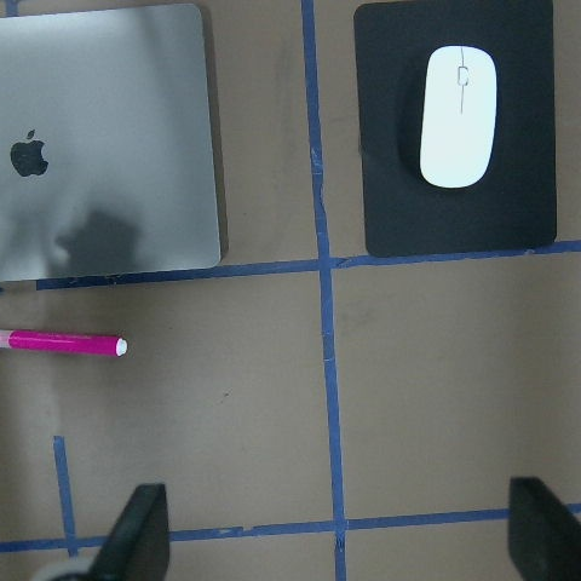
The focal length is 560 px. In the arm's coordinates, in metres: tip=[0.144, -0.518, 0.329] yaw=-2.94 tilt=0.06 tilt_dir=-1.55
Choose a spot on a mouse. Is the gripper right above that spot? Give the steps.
Mouse: at (461, 81)
Spot straight below the gripper: (306, 340)
Error right in the image ≈ 0.127 m
Error up in the image ≈ 0.206 m
Image right, in the arm's axes = (cos(yaw), sin(yaw)) = (cos(-2.94), sin(-2.94)) = (-0.980, -0.200)
Image up, in the arm's axes = (-sin(yaw), cos(yaw)) = (0.200, -0.980)
Move = error right × image right + error up × image up = 0.127 × (-0.980, -0.200) + 0.206 × (0.200, -0.980) = (-0.083, -0.227) m
New position = tip + move = (0.144, -0.518) + (-0.083, -0.227) = (0.061, -0.745) m
Distance to move = √((-0.083)² + (-0.227)²) = 0.242 m
Lined up (within 0.02 m)? 0.242 ≥ 0.02, so no
